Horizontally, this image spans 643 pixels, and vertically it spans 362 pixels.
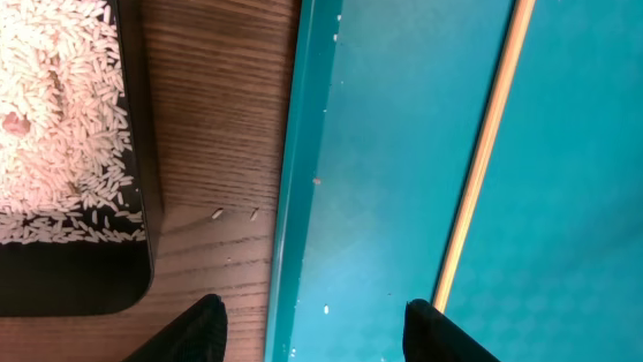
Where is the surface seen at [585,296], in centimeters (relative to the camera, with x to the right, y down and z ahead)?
(16.2, 7.1, 22.9)

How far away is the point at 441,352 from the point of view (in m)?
0.070

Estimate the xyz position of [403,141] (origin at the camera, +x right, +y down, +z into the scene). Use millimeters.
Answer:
(39, -19, 178)

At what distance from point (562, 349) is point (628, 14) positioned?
0.203 metres

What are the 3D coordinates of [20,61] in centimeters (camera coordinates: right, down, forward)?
(-11.8, -4.7, 14.3)

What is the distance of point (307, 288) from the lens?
8.10 inches

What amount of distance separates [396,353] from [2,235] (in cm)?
22.2

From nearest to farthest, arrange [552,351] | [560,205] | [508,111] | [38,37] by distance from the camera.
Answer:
1. [38,37]
2. [508,111]
3. [560,205]
4. [552,351]

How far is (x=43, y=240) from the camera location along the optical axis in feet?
0.583

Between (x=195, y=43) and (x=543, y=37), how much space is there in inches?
5.91

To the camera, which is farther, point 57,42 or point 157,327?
point 157,327

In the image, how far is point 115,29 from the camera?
0.145 meters

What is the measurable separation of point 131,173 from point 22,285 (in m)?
0.067

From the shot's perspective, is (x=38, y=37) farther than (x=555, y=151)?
No

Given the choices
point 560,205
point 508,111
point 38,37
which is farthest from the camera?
point 560,205

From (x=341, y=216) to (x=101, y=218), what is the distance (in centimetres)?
11.6

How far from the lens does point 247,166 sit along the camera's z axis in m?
0.177

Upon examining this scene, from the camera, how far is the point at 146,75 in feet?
0.511

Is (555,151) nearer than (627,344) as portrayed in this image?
Yes

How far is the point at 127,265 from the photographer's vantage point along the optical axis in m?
0.179

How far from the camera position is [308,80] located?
0.528 ft

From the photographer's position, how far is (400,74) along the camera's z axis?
165mm

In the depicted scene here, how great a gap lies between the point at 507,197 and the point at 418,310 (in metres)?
0.134
